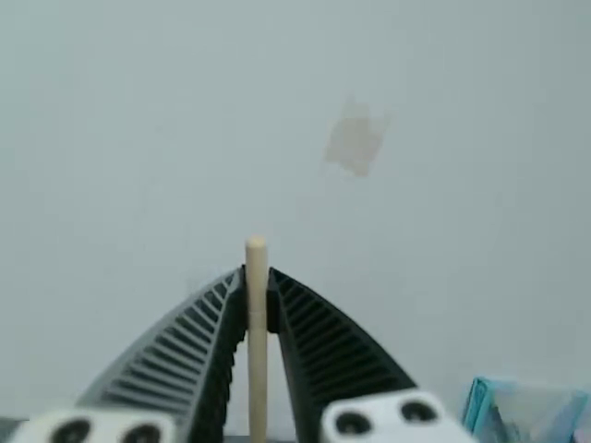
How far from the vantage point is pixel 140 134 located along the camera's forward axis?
0.35 meters

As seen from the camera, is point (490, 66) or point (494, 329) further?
point (494, 329)

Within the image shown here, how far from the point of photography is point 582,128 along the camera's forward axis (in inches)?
18.78

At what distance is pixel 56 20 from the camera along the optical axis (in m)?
0.31

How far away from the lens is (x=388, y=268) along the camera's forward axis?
46.3 centimetres

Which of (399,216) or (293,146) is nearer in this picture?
(293,146)

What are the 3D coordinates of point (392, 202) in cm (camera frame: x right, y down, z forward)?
(10.5, -2.1, 44.3)

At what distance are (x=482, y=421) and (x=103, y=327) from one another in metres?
0.48

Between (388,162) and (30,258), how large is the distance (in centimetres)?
34.2

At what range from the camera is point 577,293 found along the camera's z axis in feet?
1.79

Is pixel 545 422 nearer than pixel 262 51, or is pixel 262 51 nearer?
pixel 262 51

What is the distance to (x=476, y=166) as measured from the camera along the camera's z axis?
17.95 inches

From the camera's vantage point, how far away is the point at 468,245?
0.48 metres

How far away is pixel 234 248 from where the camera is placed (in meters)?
0.41

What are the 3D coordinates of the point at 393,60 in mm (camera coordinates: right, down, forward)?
(97, -158, 406)

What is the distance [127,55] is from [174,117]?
0.06 meters

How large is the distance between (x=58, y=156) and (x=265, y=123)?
0.17 meters
